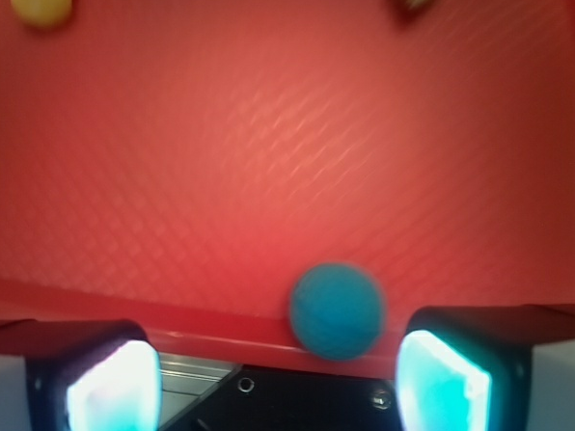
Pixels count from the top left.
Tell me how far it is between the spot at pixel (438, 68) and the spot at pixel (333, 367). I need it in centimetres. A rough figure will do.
17 cm
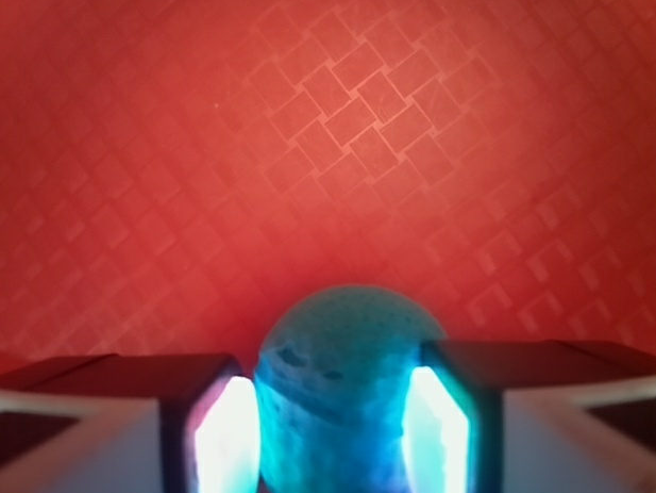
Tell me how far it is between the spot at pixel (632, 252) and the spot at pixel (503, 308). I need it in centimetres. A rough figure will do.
4 cm
